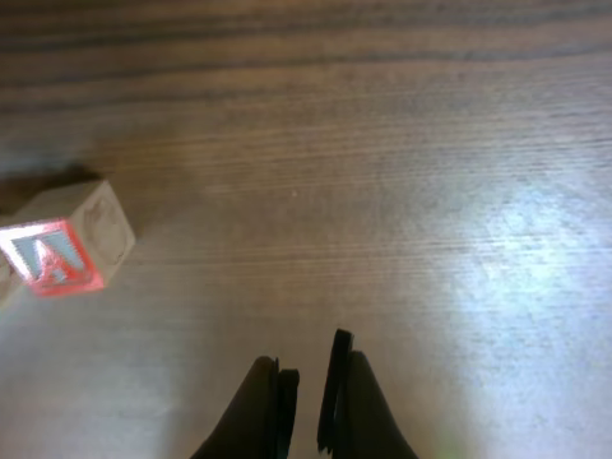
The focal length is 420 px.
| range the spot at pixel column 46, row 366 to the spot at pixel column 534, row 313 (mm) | 249 |
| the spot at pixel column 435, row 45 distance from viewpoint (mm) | 129 |
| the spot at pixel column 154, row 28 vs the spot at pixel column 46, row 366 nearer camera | spot at pixel column 154, row 28 |
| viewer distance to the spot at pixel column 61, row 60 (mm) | 133 |
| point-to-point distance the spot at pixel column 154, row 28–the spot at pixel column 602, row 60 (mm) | 139 |
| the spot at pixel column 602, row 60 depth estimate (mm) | 130 |
